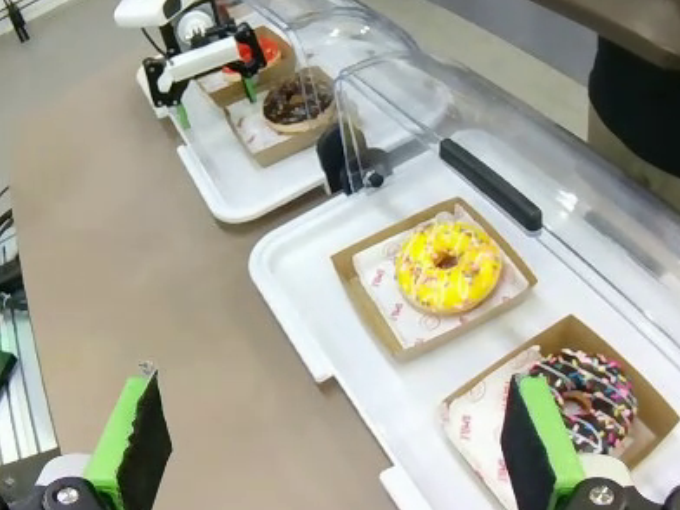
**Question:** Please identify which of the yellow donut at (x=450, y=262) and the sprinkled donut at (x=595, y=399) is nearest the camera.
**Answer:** The sprinkled donut.

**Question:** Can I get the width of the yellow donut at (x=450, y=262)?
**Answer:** 9.5 centimeters.

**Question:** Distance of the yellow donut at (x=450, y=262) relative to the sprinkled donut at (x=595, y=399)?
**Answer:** 18.7 centimeters.

